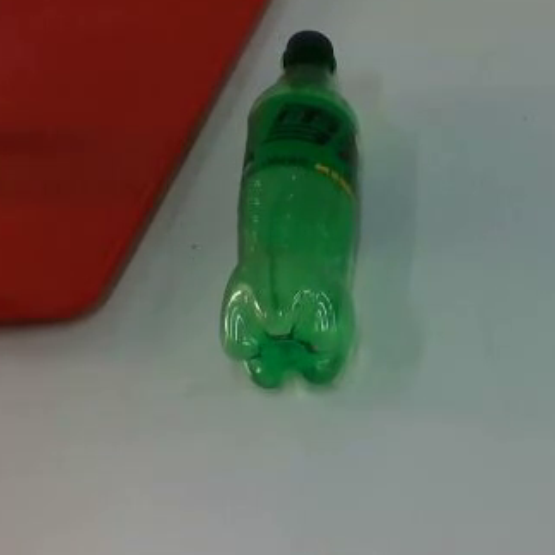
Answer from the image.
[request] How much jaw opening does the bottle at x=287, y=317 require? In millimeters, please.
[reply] Approximately 57 millimetres.
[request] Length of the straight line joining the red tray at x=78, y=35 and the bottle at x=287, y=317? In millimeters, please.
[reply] Approximately 349 millimetres.
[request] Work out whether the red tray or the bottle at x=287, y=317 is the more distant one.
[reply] The red tray.
